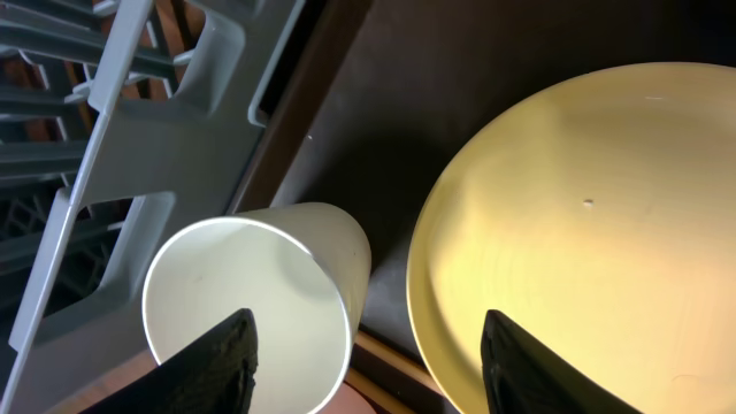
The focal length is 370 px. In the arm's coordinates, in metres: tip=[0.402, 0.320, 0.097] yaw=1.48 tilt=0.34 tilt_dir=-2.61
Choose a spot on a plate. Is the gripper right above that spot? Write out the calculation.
Plate: at (576, 229)
Where the gripper would land: (405, 244)
Offset right in the image ≈ 0.080 m
Offset up in the image ≈ 0.012 m
Image right, in the arm's axes = (cos(yaw), sin(yaw)) = (cos(1.48), sin(1.48)) = (0.091, 0.996)
Image up, in the arm's axes = (-sin(yaw), cos(yaw)) = (-0.996, 0.091)
Move = offset right × image right + offset up × image up = 0.080 × (0.091, 0.996) + 0.012 × (-0.996, 0.091) = (-0.005, 0.081) m
Goal = tip + move = (0.402, 0.320) + (-0.005, 0.081) = (0.397, 0.401) m
Length of the move = √((-0.005)² + 0.081²) = 0.081 m
Lined up (within 0.02 m)? 0.081 ≥ 0.02, so no
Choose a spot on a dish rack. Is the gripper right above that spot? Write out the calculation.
Dish rack: at (165, 155)
Where the gripper would land: (405, 244)
Offset right in the image ≈ -0.080 m
Offset up in the image ≈ 0.046 m
Image right, in the arm's axes = (cos(yaw), sin(yaw)) = (cos(1.48), sin(1.48)) = (0.091, 0.996)
Image up, in the arm's axes = (-sin(yaw), cos(yaw)) = (-0.996, 0.091)
Move = offset right × image right + offset up × image up = -0.080 × (0.091, 0.996) + 0.046 × (-0.996, 0.091) = (-0.053, -0.075) m
Goal = tip + move = (0.402, 0.320) + (-0.053, -0.075) = (0.349, 0.245) m
Length of the move = √((-0.053)² + (-0.075)²) = 0.092 m
Lined up (within 0.02 m)? 0.092 ≥ 0.02, so no
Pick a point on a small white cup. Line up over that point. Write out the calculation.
Small white cup: at (274, 260)
Where the gripper would land: (405, 244)
Offset right in the image ≈ -0.066 m
Offset up in the image ≈ -0.009 m
Image right, in the arm's axes = (cos(yaw), sin(yaw)) = (cos(1.48), sin(1.48)) = (0.091, 0.996)
Image up, in the arm's axes = (-sin(yaw), cos(yaw)) = (-0.996, 0.091)
Move = offset right × image right + offset up × image up = -0.066 × (0.091, 0.996) + (-0.009) × (-0.996, 0.091) = (0.003, -0.067) m
Goal = tip + move = (0.402, 0.320) + (0.003, -0.067) = (0.405, 0.253) m
Length of the move = √(0.003² + (-0.067)²) = 0.067 m
Already lined up (within 0.02 m)? 0.067 ≥ 0.02, so no
